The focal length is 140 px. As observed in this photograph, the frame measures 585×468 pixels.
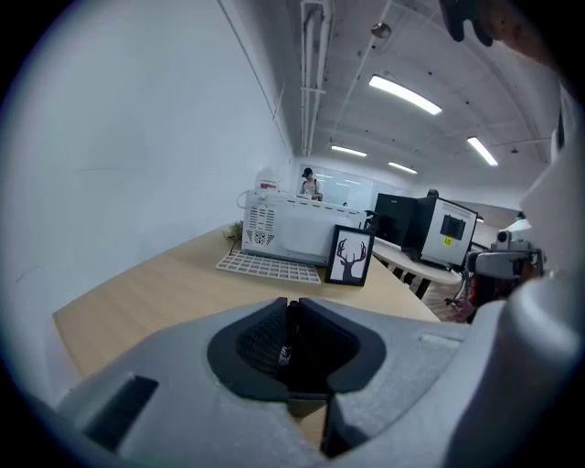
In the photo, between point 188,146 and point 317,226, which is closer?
point 317,226

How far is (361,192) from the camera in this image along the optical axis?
17.107 feet

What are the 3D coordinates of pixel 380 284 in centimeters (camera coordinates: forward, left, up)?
(48.0, -36.2, -21.8)

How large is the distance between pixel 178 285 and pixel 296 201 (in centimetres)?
45.4

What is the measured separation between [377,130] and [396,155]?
171.9cm

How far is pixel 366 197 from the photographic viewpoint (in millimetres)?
5239

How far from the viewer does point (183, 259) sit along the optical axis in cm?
41.8

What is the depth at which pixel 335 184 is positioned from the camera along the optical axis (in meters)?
5.258

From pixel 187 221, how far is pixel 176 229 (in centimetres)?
9.1

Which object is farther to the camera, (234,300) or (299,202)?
(299,202)

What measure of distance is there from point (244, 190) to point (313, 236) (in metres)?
1.202

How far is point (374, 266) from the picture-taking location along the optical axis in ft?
2.107

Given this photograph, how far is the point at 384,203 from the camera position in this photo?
49.94 inches

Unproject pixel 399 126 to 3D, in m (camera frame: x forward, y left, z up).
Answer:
(2.879, -3.259, 3.157)

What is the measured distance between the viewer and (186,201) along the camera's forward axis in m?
0.657

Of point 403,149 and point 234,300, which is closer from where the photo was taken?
point 234,300

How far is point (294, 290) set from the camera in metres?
0.396

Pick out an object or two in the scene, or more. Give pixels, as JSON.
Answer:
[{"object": "thin dark pen", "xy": [291, 340]}]
